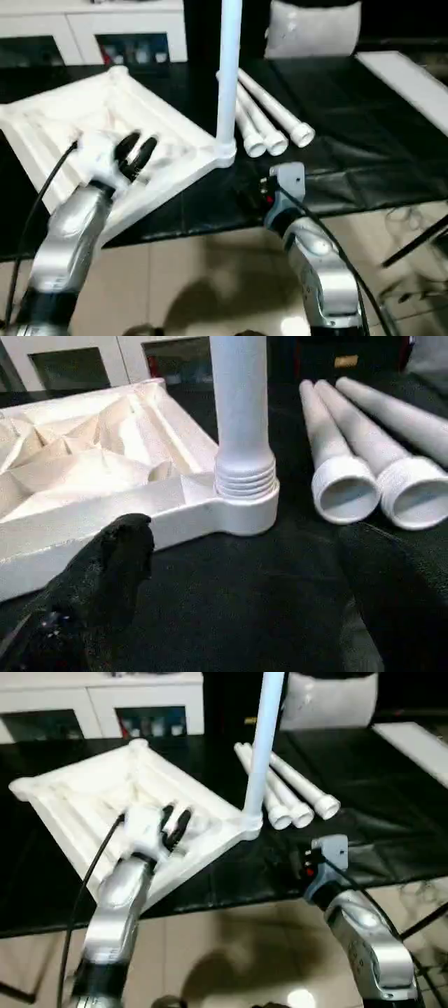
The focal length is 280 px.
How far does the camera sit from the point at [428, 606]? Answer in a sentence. The z-distance from the camera to the point at [428, 606] is 5.5 centimetres.
